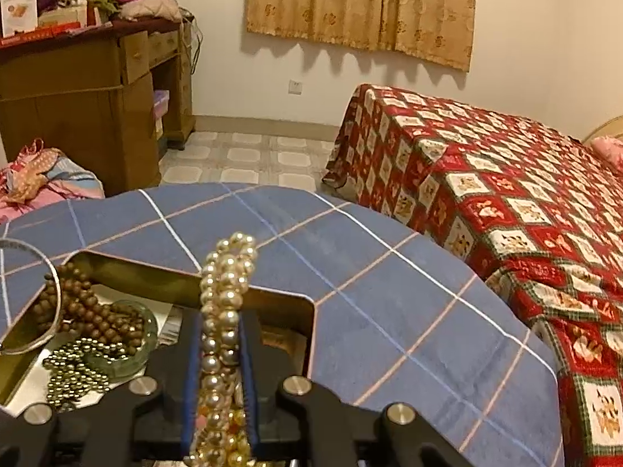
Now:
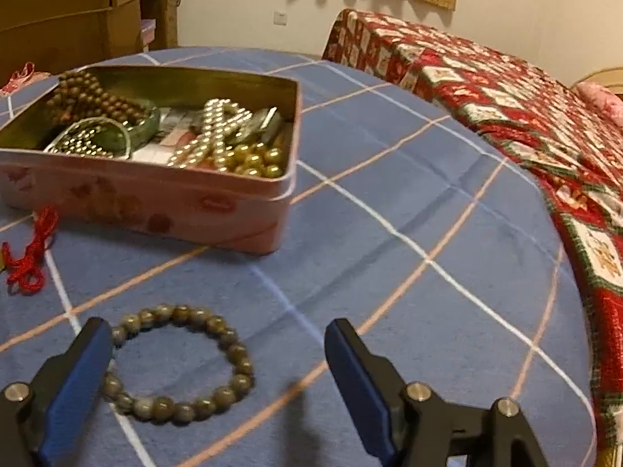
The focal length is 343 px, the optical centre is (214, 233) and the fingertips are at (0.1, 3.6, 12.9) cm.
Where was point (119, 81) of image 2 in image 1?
[114, 272]
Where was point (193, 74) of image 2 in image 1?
[194, 278]
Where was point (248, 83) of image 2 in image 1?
[258, 301]
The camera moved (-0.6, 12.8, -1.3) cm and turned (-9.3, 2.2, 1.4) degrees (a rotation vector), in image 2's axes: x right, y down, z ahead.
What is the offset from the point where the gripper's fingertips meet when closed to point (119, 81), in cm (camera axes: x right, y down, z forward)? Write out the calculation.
Same point in image 1: (114, 272)
Lens distortion: too large to triangulate
Estimated depth ~ 28.7 cm
Right of the camera ~ -8.8 cm
Down from the camera ~ -14.1 cm
From the fingertips = (right, down, depth) - fingertips = (-8.8, -14.1, 28.7) - (0.1, 3.6, 12.9) = (-8.9, -17.7, 15.8) cm
Between the fingers? no
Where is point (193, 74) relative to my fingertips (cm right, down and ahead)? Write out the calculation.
Same point in image 1: (194, 278)
Lens distortion: too large to triangulate
Estimated depth ~ 26.9 cm
Right of the camera ~ -1.8 cm
Down from the camera ~ -13.5 cm
From the fingertips = (right, down, depth) - fingertips = (-1.8, -13.5, 26.9) - (0.1, 3.6, 12.9) = (-1.9, -17.1, 14.0) cm
Between the fingers? no
